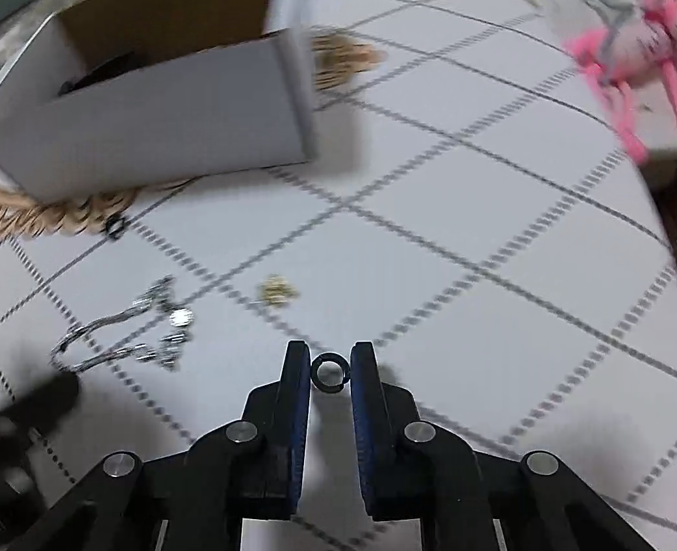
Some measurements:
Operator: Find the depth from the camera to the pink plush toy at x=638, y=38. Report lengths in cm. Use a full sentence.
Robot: The pink plush toy at x=638, y=38 has a depth from the camera of 43.3 cm.
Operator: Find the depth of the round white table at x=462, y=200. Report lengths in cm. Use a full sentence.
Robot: The round white table at x=462, y=200 has a depth from the camera of 16.3 cm.
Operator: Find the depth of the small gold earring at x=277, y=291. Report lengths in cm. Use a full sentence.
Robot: The small gold earring at x=277, y=291 has a depth from the camera of 15.6 cm.
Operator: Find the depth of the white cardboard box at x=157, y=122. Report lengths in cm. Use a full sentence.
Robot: The white cardboard box at x=157, y=122 has a depth from the camera of 14.7 cm.
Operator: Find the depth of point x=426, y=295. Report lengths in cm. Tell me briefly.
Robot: Point x=426, y=295 has a depth from the camera of 14.9 cm.
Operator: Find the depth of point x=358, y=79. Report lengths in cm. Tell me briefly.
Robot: Point x=358, y=79 has a depth from the camera of 20.0 cm.
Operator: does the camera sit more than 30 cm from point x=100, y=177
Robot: no
